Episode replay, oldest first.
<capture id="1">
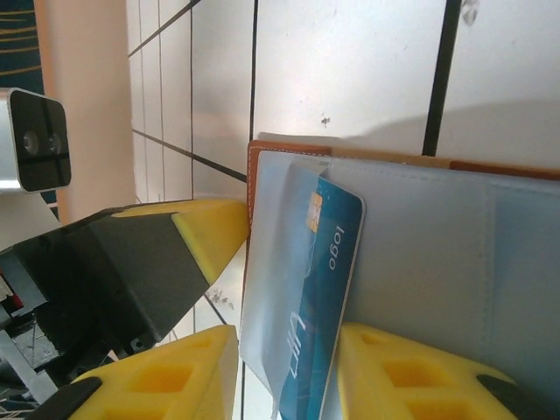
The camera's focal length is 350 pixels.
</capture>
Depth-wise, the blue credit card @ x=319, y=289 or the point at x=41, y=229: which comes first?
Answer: blue credit card @ x=319, y=289
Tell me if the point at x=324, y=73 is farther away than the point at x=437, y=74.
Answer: Yes
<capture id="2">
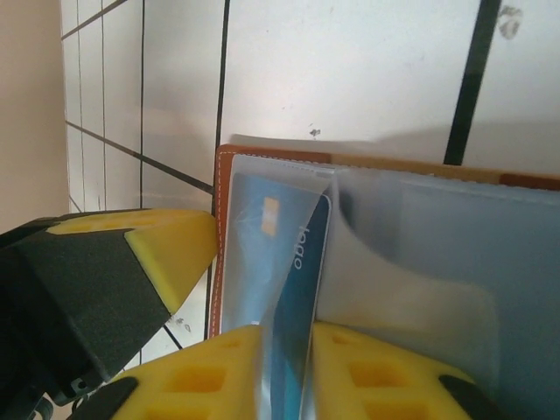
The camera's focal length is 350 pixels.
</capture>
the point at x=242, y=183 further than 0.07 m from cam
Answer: Yes
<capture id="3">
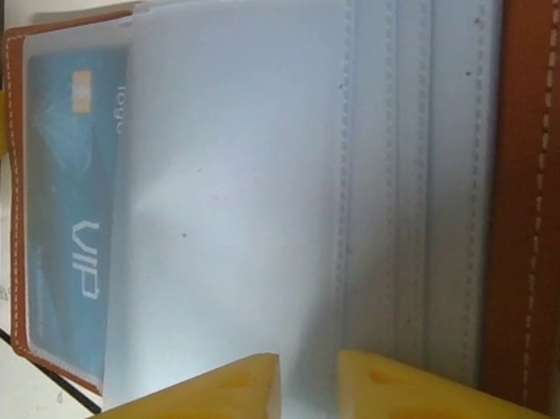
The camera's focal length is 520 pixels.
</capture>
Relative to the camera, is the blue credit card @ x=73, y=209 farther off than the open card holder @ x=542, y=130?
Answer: Yes
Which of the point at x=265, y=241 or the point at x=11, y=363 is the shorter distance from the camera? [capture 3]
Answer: point at x=265, y=241
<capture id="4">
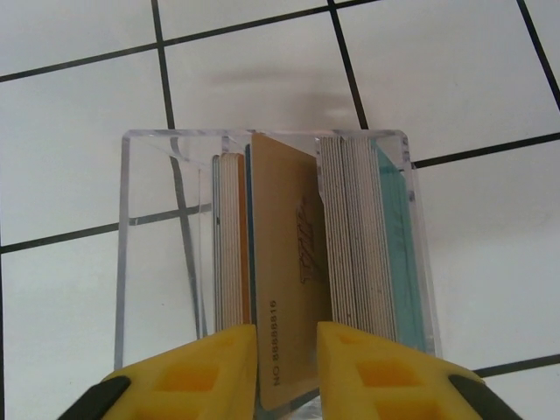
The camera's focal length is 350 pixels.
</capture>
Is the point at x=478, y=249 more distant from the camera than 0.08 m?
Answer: Yes
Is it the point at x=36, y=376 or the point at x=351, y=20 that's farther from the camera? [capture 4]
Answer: point at x=351, y=20
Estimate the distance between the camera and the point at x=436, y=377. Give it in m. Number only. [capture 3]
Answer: 0.077
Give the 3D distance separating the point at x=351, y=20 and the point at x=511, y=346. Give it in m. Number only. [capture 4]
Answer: 0.183
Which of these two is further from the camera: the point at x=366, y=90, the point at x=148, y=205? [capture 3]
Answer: point at x=148, y=205
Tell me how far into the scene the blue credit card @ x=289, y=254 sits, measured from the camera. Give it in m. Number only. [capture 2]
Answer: 0.104
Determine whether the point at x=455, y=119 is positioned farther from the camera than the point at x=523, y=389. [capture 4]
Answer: Yes
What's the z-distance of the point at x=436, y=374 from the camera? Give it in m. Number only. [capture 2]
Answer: 0.063
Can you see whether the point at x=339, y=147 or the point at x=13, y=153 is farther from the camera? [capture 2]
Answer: point at x=13, y=153
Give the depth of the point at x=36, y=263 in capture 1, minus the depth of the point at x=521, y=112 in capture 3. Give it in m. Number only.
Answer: 0.061
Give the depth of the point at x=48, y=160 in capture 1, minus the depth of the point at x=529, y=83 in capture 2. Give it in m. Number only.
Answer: 0.098
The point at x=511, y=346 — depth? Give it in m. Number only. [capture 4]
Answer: 0.154
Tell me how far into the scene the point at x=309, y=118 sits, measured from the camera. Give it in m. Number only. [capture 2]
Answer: 0.104
